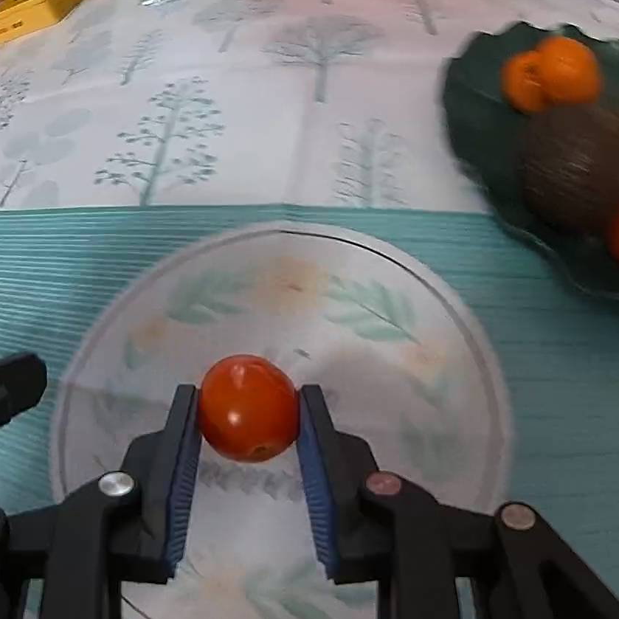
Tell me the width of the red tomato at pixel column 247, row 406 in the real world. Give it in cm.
About 2.5 centimetres.

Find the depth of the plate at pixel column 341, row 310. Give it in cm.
Close to 19.8 centimetres.

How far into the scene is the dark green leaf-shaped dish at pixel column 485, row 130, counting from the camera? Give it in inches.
About 8.4 inches.

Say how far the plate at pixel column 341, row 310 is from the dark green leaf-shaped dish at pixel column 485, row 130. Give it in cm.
It's about 13.1 centimetres.

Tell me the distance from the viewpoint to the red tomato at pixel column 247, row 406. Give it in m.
Maybe 0.108 metres.

